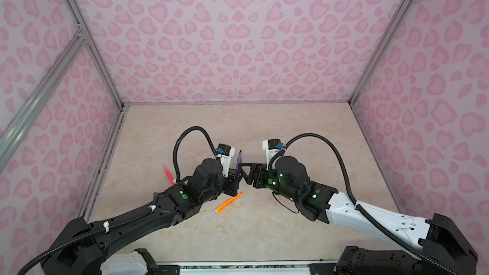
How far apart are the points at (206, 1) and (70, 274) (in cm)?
87.4
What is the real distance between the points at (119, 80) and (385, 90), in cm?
118.4
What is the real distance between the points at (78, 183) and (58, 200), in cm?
11.1
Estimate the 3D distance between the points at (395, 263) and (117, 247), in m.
0.579
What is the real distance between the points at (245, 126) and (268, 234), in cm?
48.4
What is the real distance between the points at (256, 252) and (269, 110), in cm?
64.9
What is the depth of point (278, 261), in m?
0.796
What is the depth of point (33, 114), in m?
0.682
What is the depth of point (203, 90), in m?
1.212
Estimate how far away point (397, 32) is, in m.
0.944
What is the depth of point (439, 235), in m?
0.465
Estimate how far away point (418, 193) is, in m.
0.875
